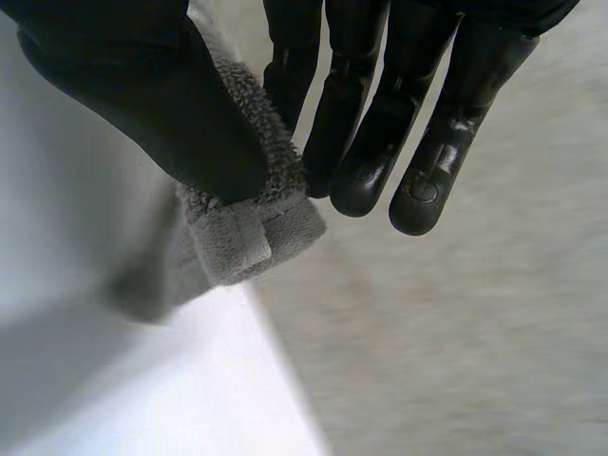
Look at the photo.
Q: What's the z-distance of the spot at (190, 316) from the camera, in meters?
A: 0.439 meters
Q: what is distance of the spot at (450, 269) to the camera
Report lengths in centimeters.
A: 53.3 centimeters
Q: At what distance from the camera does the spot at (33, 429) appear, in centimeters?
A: 25.3 centimeters
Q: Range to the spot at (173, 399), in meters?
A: 0.365 meters
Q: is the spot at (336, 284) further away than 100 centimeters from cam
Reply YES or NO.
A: NO
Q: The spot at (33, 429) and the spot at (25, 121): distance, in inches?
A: 10.1 inches
